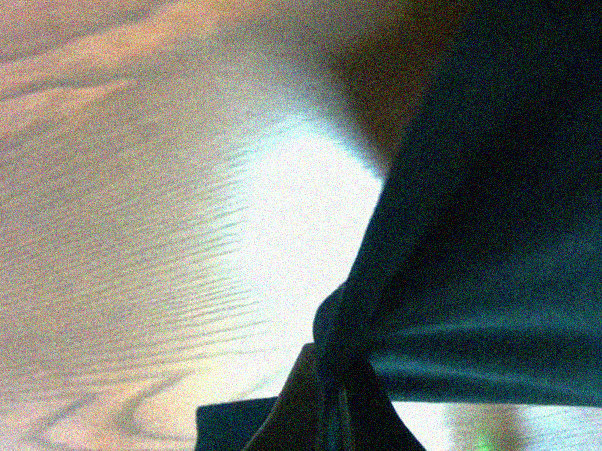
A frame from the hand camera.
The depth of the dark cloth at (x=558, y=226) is 18 cm.
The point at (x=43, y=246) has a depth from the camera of 25 cm.
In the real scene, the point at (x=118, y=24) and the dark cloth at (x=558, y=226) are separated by 22 cm, point to point.
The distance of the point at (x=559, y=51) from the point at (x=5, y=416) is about 46 cm.
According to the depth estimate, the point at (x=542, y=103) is 17 cm from the camera.
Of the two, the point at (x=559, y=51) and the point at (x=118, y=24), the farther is the point at (x=118, y=24).
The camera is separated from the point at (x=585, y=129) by 17 cm.
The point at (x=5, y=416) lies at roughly 35 cm from the camera.
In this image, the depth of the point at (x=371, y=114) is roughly 18 cm.
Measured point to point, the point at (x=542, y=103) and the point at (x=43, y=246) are 28 cm apart.
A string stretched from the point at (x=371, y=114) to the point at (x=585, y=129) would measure 9 cm.
